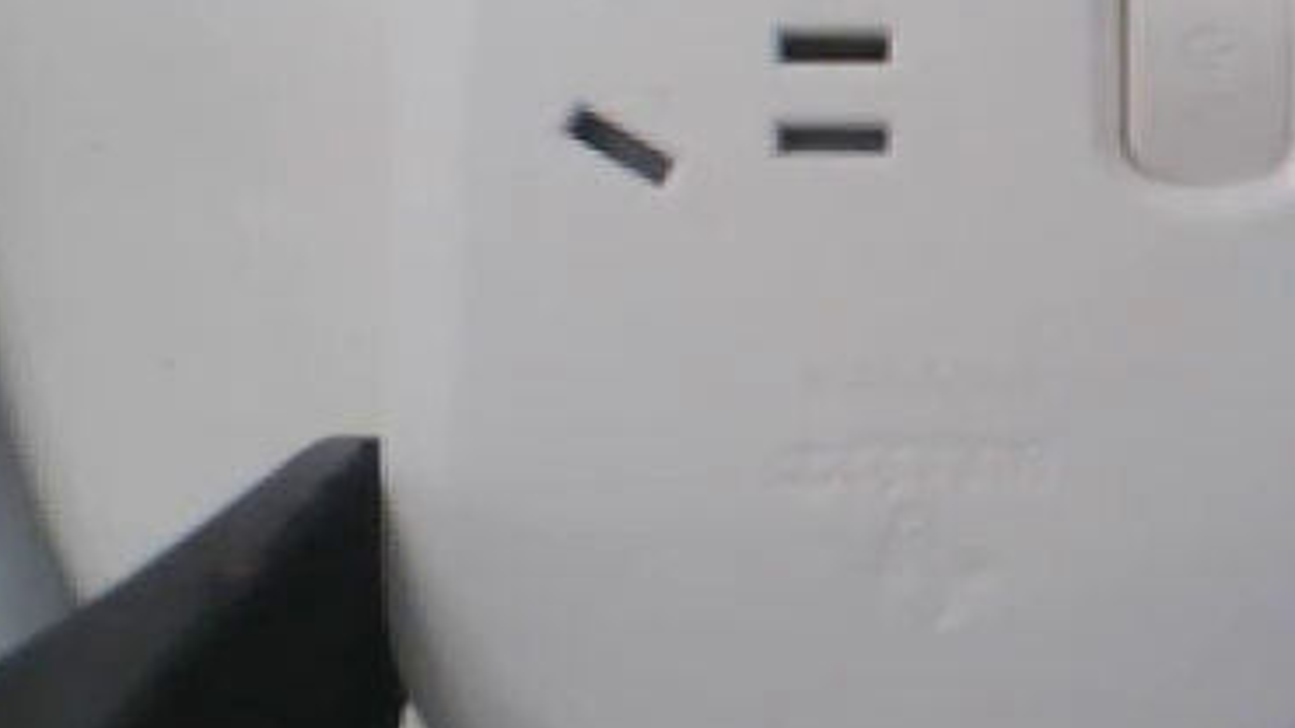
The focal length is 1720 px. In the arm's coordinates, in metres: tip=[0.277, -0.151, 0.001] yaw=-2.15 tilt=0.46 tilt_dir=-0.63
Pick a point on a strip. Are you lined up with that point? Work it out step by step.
Strip: pixel (904, 456)
Spot straight below the gripper: (921, 623)
Error right in the picture ≈ -0.001 m
Error up in the picture ≈ 0.012 m
Picture right, in the arm's axes = (cos(yaw), sin(yaw)) = (cos(-2.15), sin(-2.15)) = (-0.547, -0.837)
Picture up, in the arm's axes = (-sin(yaw), cos(yaw)) = (0.837, -0.547)
Move = error right × picture right + error up × picture up = -0.001 × (-0.547, -0.837) + 0.012 × (0.837, -0.547) = (0.011, -0.006) m
Target = tip + move = (0.277, -0.151) + (0.011, -0.006) = (0.288, -0.157) m
Length of the move = √(0.011² + (-0.006)²) = 0.013 m
Lined up (within 0.02 m)? 0.013 < 0.02, so yes
